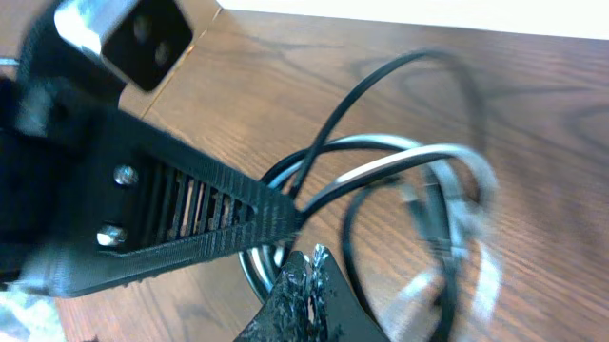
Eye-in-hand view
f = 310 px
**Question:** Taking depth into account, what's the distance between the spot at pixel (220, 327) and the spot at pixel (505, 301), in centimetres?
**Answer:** 35.0 centimetres

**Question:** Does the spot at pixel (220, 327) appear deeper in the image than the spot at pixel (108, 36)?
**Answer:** yes

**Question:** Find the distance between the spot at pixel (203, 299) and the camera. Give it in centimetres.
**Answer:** 46.3 centimetres

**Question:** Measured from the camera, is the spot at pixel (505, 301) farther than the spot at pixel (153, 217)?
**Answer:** yes

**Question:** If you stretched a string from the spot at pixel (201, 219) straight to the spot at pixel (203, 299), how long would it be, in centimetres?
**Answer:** 40.6 centimetres

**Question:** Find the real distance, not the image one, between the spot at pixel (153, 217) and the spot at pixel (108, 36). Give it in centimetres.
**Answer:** 7.1 centimetres

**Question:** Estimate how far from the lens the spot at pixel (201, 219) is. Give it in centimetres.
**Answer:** 11.5 centimetres

